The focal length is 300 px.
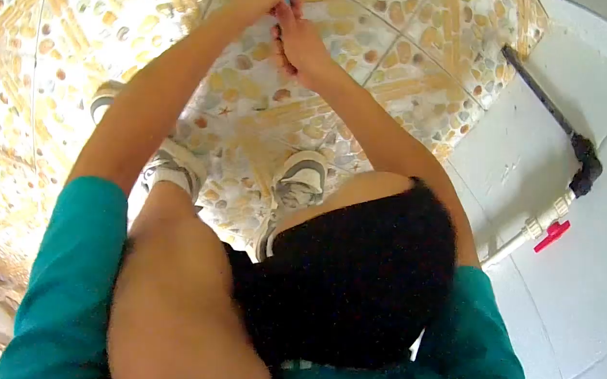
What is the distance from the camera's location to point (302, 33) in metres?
0.35

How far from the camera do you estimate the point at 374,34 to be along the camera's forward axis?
0.44 meters

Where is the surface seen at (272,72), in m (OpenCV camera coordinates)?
(-0.049, -0.196, 0.468)

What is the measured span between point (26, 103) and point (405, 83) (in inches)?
29.73

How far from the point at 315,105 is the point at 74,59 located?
1.477 ft

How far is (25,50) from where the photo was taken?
0.31m

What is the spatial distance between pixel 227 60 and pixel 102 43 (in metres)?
0.22

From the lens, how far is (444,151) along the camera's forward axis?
625mm

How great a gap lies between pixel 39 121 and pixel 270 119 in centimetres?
48.6

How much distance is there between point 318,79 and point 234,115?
216 millimetres

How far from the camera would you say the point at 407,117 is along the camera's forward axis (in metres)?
0.56

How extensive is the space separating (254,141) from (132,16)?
1.069ft

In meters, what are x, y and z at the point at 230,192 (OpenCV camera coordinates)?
(-0.161, 0.007, 0.640)

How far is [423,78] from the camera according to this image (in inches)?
19.99

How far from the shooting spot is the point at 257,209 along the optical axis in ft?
2.24

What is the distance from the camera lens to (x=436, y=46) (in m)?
0.46

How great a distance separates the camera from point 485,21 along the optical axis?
422 millimetres

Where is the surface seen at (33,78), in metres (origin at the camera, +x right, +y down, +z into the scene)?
(-0.499, -0.208, 0.349)
